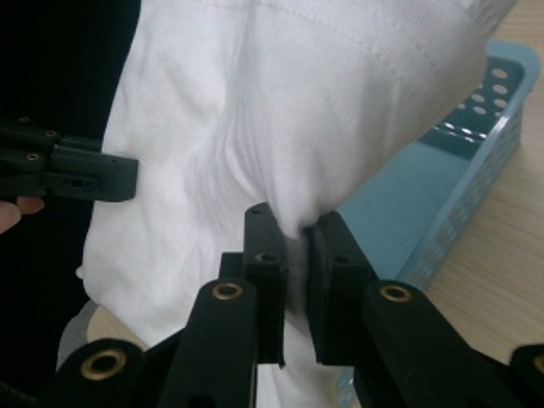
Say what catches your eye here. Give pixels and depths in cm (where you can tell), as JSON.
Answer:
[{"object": "basket", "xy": [488, 128]}, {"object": "white cloth", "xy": [300, 111], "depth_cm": 8.9}]

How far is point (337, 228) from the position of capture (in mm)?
90

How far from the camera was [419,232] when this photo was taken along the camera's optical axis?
29.5cm

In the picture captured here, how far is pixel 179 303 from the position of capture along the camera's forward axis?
0.619ft

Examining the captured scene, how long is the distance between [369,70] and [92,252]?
19.5 cm

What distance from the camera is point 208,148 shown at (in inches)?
6.47

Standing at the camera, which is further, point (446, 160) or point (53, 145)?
point (446, 160)

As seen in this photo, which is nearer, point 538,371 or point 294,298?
point 538,371

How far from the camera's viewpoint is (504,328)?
0.812 feet

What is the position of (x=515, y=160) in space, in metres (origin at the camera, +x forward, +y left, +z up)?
(0.276, -0.176, 0.031)

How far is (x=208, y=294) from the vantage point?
0.068m

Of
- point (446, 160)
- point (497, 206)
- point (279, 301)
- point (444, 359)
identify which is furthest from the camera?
point (446, 160)

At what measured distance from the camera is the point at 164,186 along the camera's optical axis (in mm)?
185

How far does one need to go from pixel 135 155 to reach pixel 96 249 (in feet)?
0.222

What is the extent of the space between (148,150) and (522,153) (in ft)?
0.850

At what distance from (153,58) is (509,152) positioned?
24.3 cm

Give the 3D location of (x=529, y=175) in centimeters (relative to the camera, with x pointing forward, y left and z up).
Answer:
(26.8, -18.0, 2.0)

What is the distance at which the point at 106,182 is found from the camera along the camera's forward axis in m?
0.185
